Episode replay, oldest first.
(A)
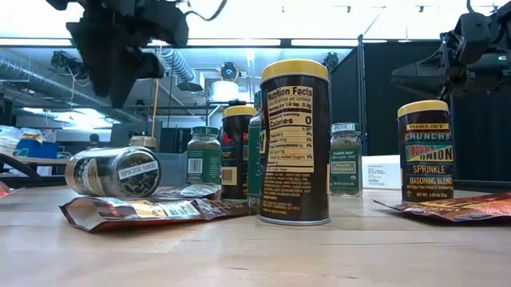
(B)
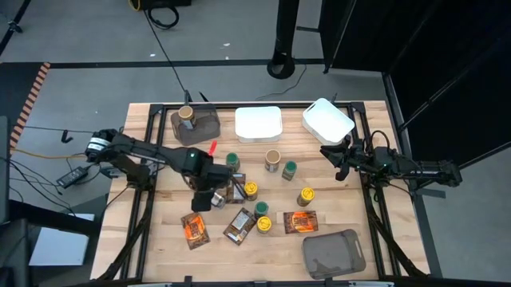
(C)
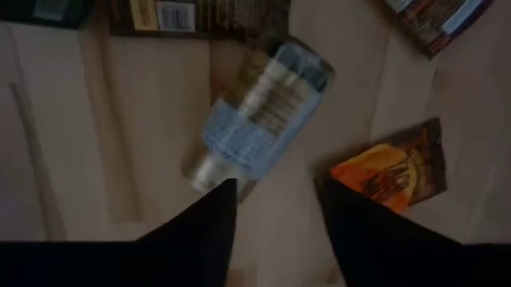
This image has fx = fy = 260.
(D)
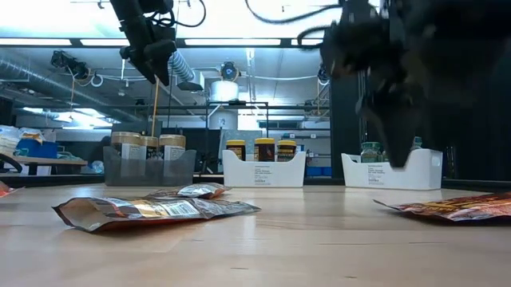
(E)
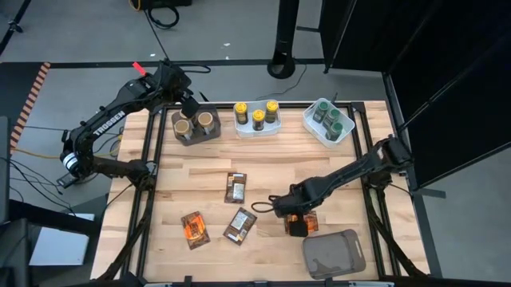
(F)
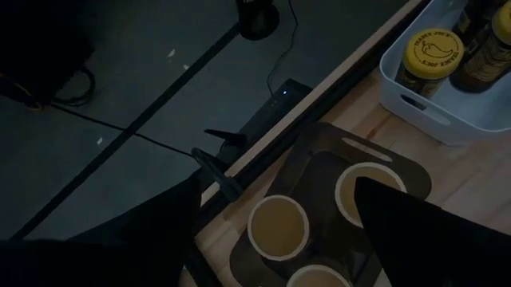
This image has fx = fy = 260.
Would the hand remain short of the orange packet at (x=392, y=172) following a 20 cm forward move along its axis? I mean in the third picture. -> Nope
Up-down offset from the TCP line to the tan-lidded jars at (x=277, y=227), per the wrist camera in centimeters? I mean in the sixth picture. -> 9.7 cm down
